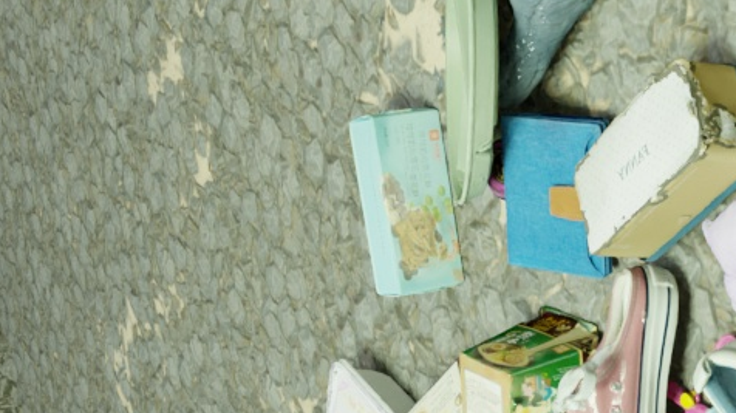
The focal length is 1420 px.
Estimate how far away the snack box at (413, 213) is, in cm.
137.2
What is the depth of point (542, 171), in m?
1.160
